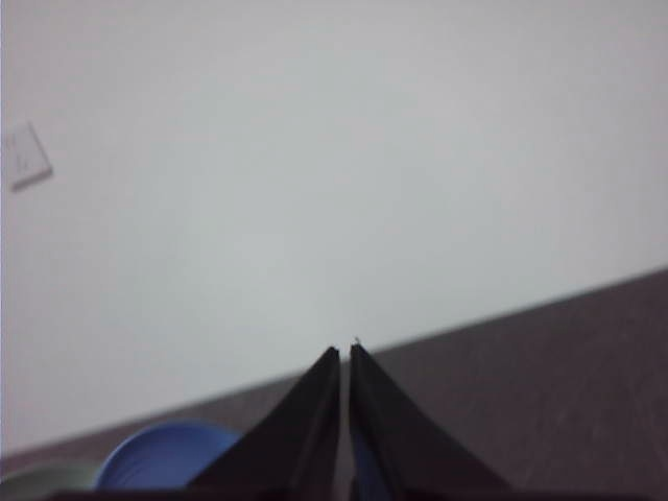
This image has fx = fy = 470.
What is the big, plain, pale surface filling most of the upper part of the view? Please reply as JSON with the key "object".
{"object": "wall"}

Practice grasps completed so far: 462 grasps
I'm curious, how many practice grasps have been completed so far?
So far, 462 practice grasps have been completed.

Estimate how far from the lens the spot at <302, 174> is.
29.7 in

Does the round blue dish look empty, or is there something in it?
The part of the blue dish that can be seen looks empty.

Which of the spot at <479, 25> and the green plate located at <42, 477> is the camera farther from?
the spot at <479, 25>

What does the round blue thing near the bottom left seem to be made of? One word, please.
Plastic

